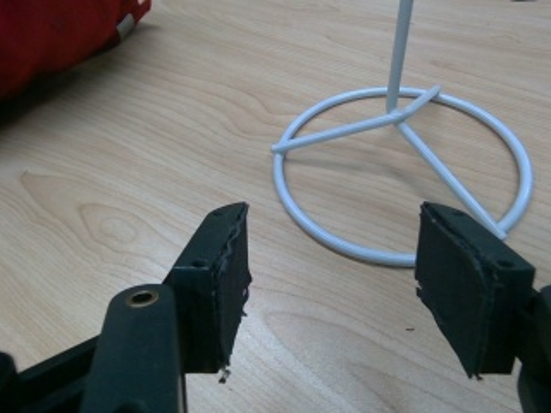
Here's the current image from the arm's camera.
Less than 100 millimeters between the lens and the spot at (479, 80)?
no
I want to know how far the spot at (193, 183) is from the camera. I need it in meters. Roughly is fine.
approximately 0.21 meters
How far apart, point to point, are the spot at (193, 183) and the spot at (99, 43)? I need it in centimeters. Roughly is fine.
approximately 17 centimeters
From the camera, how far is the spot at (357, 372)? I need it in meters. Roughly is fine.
approximately 0.14 meters
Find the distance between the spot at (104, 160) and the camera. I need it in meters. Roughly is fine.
approximately 0.24 meters
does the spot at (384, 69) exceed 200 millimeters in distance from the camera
yes
